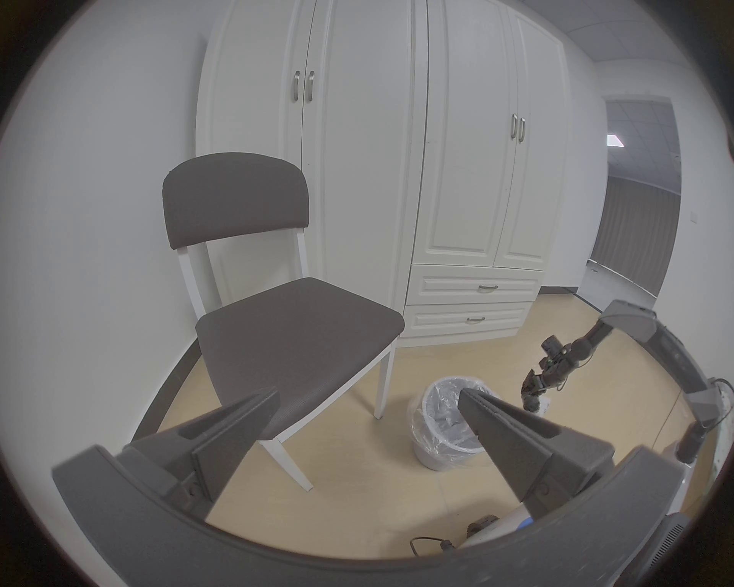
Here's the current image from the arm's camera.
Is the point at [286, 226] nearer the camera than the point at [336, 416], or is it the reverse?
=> The point at [286, 226].
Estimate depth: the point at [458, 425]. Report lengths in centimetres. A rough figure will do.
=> ~43 cm.
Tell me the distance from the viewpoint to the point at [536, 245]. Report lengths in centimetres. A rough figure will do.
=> ~77 cm.
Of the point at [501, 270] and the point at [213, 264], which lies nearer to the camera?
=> The point at [213, 264].
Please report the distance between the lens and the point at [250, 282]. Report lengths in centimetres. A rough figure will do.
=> ~71 cm.
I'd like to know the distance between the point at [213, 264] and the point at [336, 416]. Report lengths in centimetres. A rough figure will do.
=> ~74 cm.
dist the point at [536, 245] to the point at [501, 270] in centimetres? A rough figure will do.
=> ~25 cm.
